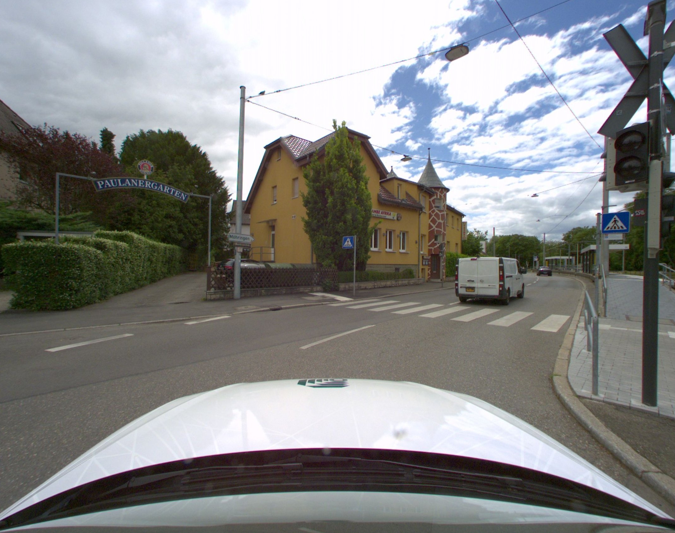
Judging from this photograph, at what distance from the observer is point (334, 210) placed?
52.4 feet

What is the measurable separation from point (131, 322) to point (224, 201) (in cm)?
2153

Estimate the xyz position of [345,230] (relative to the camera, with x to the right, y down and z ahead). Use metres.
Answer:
(0.39, -1.90, 16.18)

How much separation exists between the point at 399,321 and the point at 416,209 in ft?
56.5

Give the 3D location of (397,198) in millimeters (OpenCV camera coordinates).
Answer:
(4348, -4960, 22730)

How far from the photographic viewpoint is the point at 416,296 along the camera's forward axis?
1624 centimetres

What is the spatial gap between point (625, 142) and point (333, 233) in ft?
44.3

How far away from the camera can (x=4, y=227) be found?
11.3m

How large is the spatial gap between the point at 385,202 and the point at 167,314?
1617 cm

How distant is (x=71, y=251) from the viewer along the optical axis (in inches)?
338

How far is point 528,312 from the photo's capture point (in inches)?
416

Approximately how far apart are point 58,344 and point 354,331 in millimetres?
6067

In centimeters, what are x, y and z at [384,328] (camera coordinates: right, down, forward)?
(115, 153, 775)

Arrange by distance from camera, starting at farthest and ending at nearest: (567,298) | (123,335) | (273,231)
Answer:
(273,231) > (567,298) > (123,335)

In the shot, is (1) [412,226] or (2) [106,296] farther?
(1) [412,226]

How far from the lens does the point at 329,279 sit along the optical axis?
16.3 m

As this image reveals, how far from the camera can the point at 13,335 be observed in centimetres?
612

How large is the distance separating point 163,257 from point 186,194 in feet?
35.5

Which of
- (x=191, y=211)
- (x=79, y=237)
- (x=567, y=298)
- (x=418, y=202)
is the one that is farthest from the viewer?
(x=191, y=211)

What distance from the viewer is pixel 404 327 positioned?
7.92 m

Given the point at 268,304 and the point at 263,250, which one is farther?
the point at 263,250

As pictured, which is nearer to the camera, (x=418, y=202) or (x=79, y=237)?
(x=79, y=237)

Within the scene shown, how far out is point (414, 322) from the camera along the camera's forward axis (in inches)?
345
